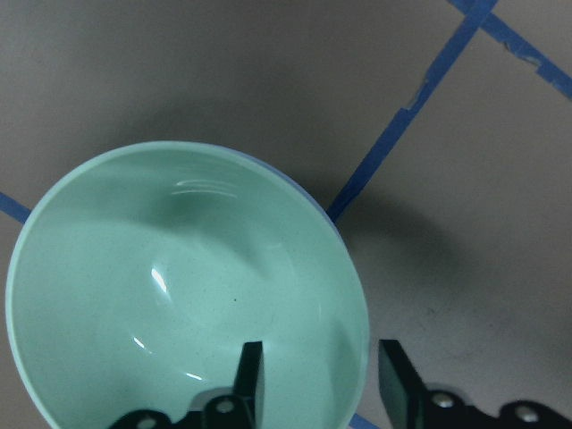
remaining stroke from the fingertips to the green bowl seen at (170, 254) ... 0.080 meters
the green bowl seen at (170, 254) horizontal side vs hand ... Left
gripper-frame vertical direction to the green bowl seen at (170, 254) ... Up
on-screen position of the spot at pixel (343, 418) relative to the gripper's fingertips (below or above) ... Below
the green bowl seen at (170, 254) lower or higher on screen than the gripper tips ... Higher
